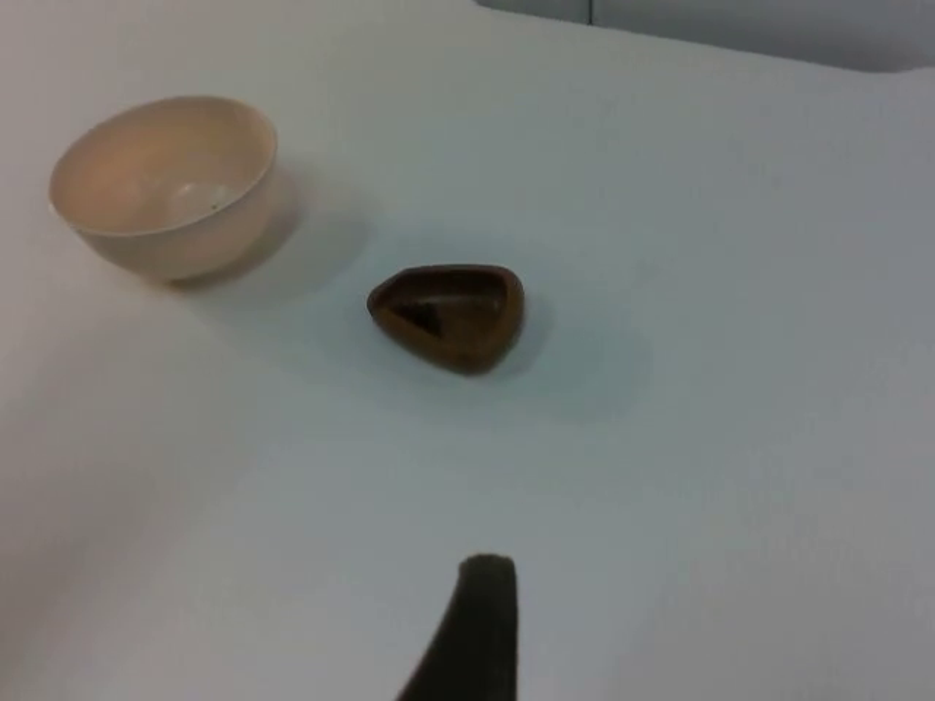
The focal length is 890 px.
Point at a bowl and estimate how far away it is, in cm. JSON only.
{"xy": [164, 189], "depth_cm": 63.4}
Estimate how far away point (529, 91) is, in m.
0.70
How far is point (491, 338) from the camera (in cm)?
50.1
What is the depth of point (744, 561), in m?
0.42
